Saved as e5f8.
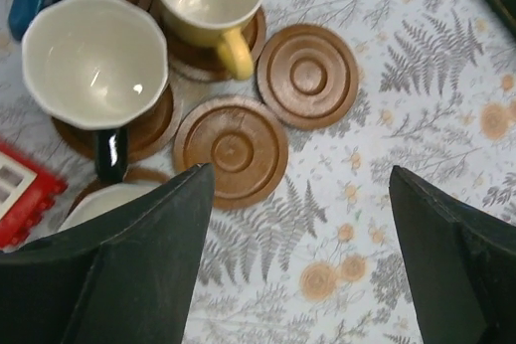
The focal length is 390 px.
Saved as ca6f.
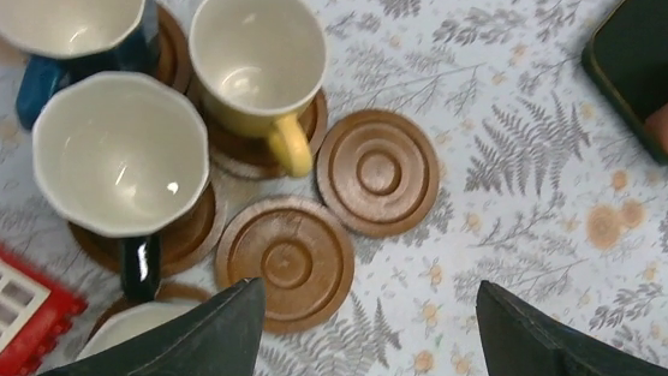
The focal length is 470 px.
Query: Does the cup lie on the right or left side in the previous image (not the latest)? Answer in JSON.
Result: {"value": "left"}
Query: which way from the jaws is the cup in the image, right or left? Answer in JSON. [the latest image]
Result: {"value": "left"}
